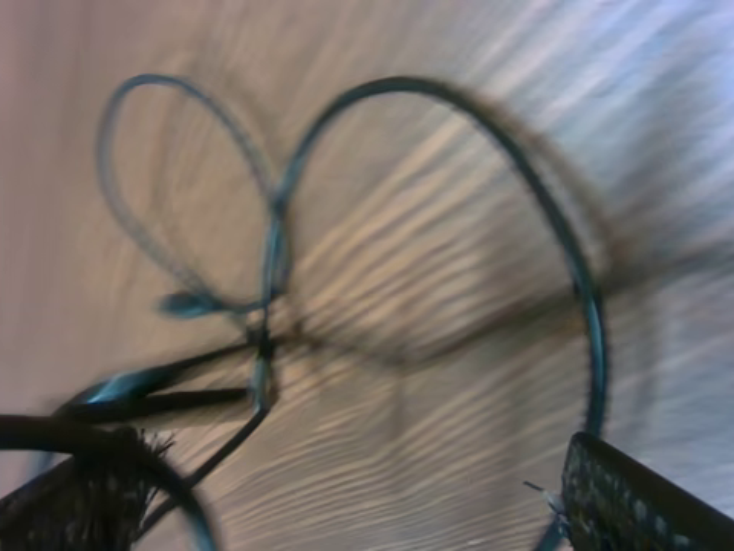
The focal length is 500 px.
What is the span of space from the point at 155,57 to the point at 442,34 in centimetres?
17.6

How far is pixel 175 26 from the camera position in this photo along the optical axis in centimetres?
24.6

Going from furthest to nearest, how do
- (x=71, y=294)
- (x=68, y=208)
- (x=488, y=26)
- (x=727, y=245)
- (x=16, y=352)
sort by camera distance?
(x=16, y=352)
(x=71, y=294)
(x=68, y=208)
(x=488, y=26)
(x=727, y=245)

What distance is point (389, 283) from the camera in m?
0.201

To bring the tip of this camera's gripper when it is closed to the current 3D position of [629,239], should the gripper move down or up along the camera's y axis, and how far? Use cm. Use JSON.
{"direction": "up", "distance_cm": 4.5}

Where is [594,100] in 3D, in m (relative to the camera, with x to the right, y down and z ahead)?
(0.064, -0.049, 0.138)

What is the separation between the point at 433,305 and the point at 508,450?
60 mm

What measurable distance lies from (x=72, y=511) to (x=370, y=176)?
0.151 m

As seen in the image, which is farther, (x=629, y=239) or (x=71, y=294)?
(x=71, y=294)

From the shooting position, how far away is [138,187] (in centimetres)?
30.7

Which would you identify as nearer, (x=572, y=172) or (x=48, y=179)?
(x=572, y=172)

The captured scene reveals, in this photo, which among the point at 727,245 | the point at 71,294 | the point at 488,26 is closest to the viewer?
the point at 727,245

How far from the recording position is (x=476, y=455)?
0.195 m

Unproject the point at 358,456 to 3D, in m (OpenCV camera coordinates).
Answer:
(-0.004, 0.087, 0.239)

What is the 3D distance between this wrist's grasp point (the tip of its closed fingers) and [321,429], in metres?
0.164

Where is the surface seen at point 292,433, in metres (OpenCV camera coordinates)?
(-0.040, 0.085, 0.268)

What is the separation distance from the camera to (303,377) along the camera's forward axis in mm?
250

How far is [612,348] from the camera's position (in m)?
0.152

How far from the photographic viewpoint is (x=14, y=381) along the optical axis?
618 millimetres

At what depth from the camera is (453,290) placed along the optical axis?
0.183 metres

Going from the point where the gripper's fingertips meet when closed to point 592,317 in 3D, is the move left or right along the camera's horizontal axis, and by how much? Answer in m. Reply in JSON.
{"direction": "right", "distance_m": 0.070}

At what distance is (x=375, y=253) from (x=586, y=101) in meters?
0.094

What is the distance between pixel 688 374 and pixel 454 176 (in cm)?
9.2

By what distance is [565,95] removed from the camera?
14.2cm

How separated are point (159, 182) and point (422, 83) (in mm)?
186

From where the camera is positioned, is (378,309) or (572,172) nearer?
(572,172)

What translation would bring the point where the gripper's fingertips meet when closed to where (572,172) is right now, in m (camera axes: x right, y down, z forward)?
(0.061, -0.065, 0.052)
